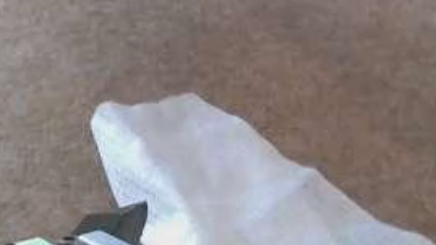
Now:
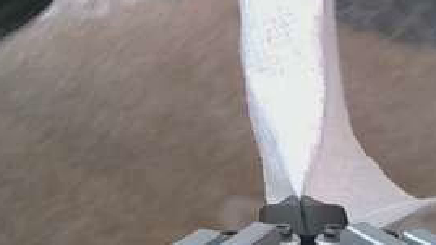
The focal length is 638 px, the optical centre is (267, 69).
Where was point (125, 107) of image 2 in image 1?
out of view
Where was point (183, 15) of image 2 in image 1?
out of view
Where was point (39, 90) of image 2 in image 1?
[332, 21]
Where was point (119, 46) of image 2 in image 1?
out of view
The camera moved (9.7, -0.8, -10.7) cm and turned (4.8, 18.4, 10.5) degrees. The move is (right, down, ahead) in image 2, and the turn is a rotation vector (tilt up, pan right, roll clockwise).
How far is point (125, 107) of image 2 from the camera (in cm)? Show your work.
Same point in image 1: out of view, so can't triangulate
Estimated depth ≈ 54.7 cm
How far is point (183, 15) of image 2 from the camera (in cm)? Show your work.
Same point in image 1: out of view, so can't triangulate
Estimated depth ≈ 69.3 cm
